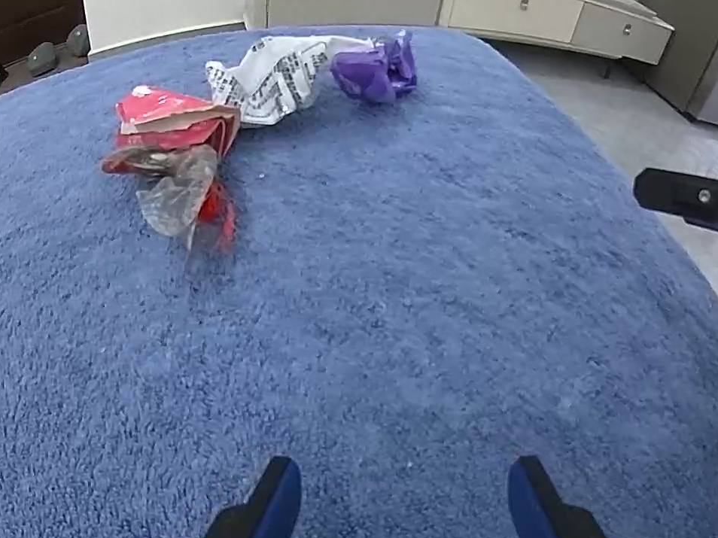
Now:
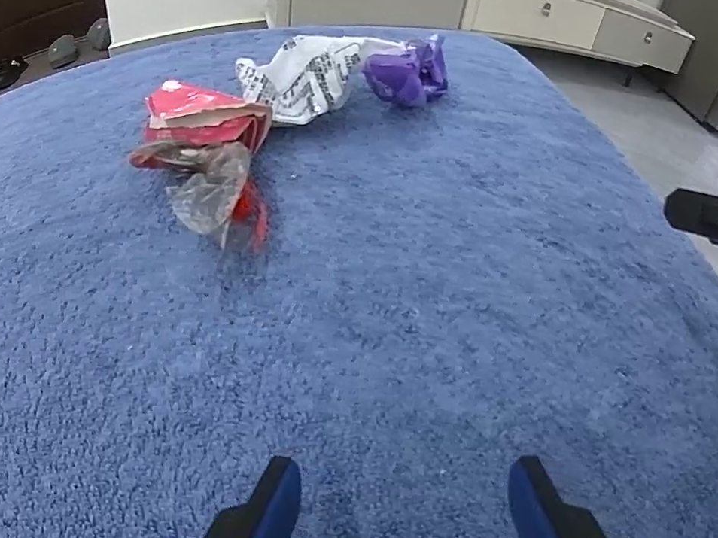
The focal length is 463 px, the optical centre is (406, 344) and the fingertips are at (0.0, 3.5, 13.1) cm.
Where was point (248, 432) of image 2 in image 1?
[217, 430]
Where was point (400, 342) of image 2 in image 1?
[366, 337]
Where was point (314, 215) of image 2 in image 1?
[282, 214]
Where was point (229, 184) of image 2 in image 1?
[195, 186]
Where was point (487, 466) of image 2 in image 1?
[455, 458]
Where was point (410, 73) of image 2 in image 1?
[377, 70]
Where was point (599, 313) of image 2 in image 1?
[569, 301]
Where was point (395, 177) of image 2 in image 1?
[363, 174]
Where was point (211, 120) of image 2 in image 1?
[179, 123]
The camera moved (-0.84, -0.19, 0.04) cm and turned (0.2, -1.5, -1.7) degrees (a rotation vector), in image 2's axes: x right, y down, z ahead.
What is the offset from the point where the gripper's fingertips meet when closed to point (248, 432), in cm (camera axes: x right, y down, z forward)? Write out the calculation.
Match in image 1: (217, 430)
Lens distortion: too large to triangulate
Depth ≈ 15.4 cm
Right of the camera ≈ -5.5 cm
Down from the camera ≈ 3.1 cm
From the fingertips = (right, down, depth) - fingertips = (-5.5, 3.1, 15.4) - (0.0, 3.5, 13.1) = (-5.5, -0.4, 2.3) cm
Between the fingers? no
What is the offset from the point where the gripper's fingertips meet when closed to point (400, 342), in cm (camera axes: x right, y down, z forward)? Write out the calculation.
Match in image 1: (366, 337)
Lens distortion: small
Corrected for the turn = (366, 337) rotated by (-0.2, 1.5, 1.7) degrees = (378, 338)
Shift in x = 378 - 400 = -22 px
Pixels from centre = 378 - 406 = -28 px
Depth = (focal length · move right - pixels from centre · move ahead) / shift = (463 · (-0.84) - (-28) · 0.04) / (-22) = (-388.92 - (-1.12)) / (-22) = -387.8 / (-22) = 17.6 cm
Right of the camera = (x - centre x) · depth / focal length = (400 - 406) · 17.6 / 463 = -0.2 cm
Down from the camera = (y - centre y) · depth / focal length = (342 - 344) · 17.6 / 463 = -0.1 cm
From the fingertips = (right, down, depth) - fingertips = (-0.2, -0.1, 17.6) - (0.0, 3.5, 13.1) = (-0.2, -3.6, 4.5) cm
Between the fingers? no
